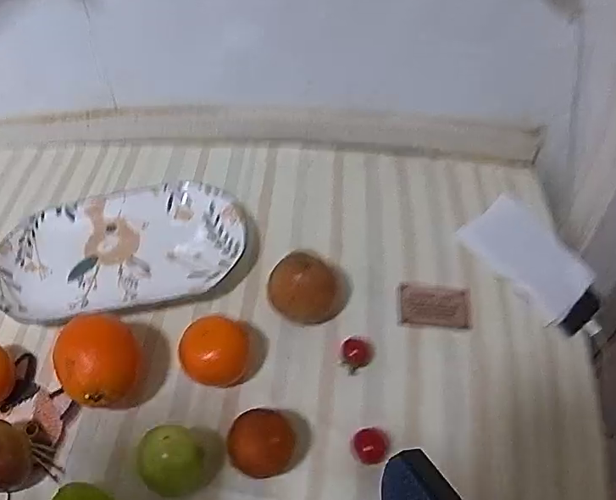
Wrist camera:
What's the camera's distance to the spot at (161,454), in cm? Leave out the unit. 35.1
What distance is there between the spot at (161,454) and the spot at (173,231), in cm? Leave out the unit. 26.6
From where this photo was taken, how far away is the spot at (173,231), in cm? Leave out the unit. 55.2
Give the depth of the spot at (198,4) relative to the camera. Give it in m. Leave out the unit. 0.527
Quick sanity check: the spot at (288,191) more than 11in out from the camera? Yes.
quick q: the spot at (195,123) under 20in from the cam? No.
